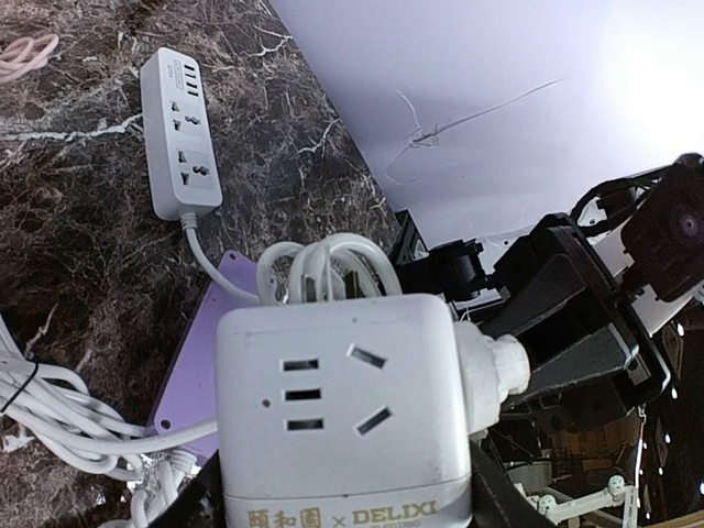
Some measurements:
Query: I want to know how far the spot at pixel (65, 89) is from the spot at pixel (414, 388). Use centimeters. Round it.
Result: It comes to 31 centimeters.
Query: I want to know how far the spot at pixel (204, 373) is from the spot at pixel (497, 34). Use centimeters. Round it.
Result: It comes to 67 centimeters.
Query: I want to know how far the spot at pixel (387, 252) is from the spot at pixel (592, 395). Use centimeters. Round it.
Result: It comes to 49 centimeters.
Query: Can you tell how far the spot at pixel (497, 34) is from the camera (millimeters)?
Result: 535 millimeters.
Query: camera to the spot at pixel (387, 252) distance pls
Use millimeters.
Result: 628 millimeters or so.
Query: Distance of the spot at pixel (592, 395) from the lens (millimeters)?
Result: Maybe 142 millimeters.
